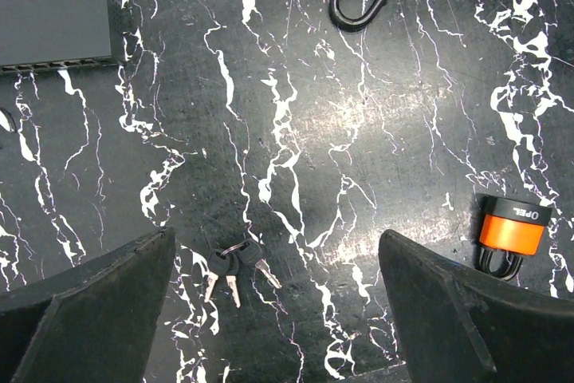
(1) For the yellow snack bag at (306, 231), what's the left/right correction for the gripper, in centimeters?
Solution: There isn't a yellow snack bag in this view.
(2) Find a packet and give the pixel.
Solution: No packet in view, so I can't say.
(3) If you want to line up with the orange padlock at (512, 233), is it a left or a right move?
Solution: right
